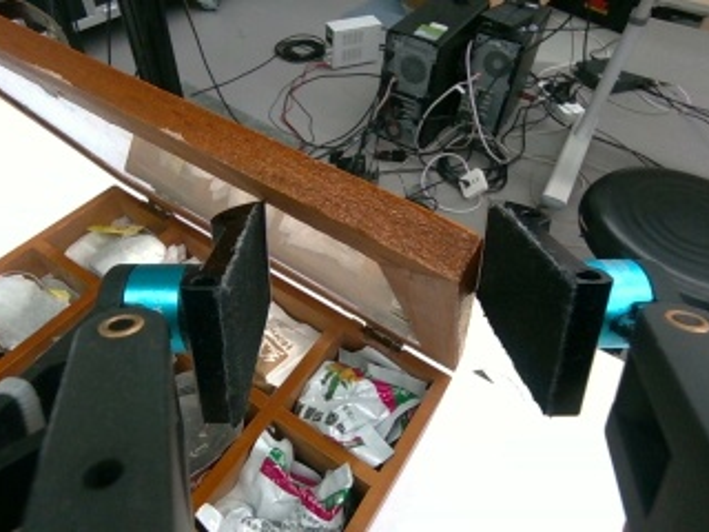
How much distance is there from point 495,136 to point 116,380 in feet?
5.611

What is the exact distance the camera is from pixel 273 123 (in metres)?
1.674

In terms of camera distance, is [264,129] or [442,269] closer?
[442,269]

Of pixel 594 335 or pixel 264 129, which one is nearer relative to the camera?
pixel 594 335

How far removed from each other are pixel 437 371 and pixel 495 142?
148.6 cm

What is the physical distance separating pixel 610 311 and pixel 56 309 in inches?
10.76

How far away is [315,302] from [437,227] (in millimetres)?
166

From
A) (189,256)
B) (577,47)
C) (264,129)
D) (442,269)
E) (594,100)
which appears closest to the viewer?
(442,269)

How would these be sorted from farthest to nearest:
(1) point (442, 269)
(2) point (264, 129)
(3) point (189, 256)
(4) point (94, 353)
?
(2) point (264, 129)
(3) point (189, 256)
(1) point (442, 269)
(4) point (94, 353)

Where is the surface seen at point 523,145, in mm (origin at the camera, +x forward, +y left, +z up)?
(1656, -574, 411)

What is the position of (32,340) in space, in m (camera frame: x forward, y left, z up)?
(0.246, 0.171, -0.039)

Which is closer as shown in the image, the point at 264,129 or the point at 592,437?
the point at 592,437

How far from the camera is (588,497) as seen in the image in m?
0.269

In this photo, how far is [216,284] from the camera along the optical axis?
0.265ft

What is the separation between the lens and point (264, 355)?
0.834ft

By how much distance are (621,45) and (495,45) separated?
33.4 cm

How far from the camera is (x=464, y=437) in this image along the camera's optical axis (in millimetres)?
285

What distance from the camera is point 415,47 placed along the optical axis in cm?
136.7

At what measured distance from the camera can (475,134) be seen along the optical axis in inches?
60.97

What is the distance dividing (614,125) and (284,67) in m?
1.265

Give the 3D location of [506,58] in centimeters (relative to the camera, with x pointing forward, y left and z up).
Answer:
(144.5, -45.0, 61.7)

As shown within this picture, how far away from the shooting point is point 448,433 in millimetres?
286

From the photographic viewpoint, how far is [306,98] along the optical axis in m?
1.779
